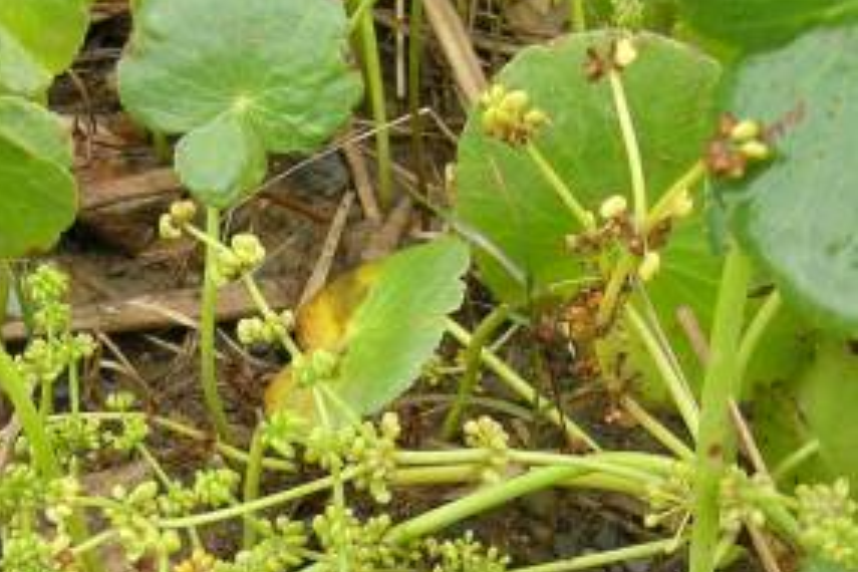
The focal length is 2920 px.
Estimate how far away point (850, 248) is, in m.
0.378
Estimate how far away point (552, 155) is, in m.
0.465
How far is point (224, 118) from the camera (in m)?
0.467
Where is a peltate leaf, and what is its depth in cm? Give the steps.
Position in the image: (591, 173)
Endpoints: (528, 302), (654, 37)
Span in the image = √((654 − 528)² + (302 − 37)²) = 293 px
Actual span ≈ 4.7 cm
Depth = focal length × actual span / span in the image = 2920 × 4.7 / 293 = 46.8 cm
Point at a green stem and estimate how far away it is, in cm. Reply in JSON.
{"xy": [705, 519], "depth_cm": 41.1}
